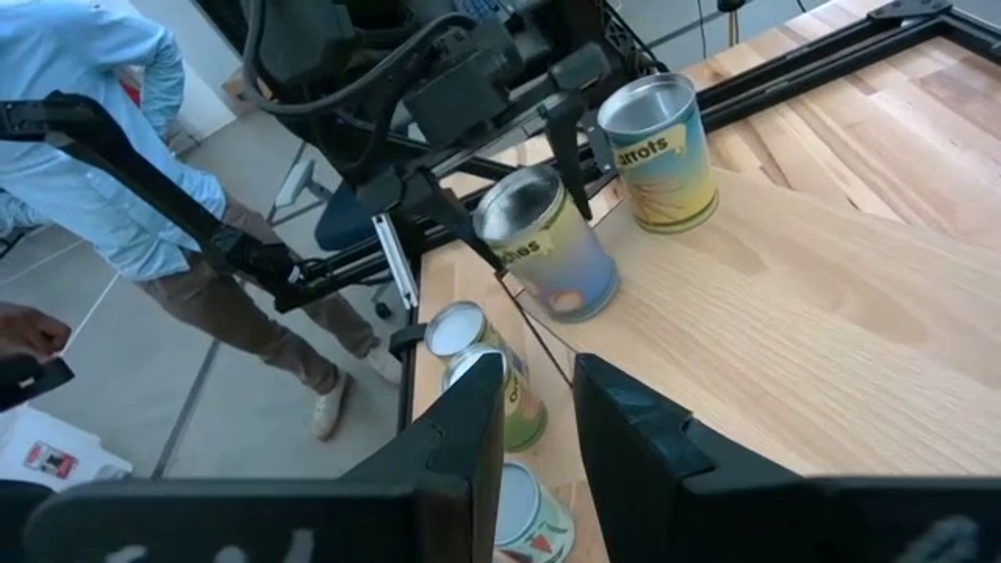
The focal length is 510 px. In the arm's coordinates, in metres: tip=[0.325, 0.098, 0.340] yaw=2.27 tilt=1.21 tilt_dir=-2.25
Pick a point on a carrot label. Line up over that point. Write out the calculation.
Carrot label: pixel (665, 149)
Going straight down, the gripper lands: below the picture
Gap right in the picture ≈ 0.056 m
Gap up in the picture ≈ 0.244 m
Picture right, in the arm's axes = (cos(yaw), sin(yaw)) = (cos(2.27), sin(2.27)) = (-0.644, 0.765)
Picture up, in the arm's axes = (-sin(yaw), cos(yaw)) = (-0.765, -0.644)
Move = gap right · picture right + gap up · picture up = 0.056 · (-0.644, 0.765) + 0.244 · (-0.765, -0.644) = (-0.223, -0.114) m
New position = tip + move = (0.325, 0.098) + (-0.223, -0.114) = (0.102, -0.016) m
Length of the move = √((-0.223)² + (-0.114)²) = 0.250 m
Lined up already (within 0.02 m)? 0.250 ≥ 0.02, so no
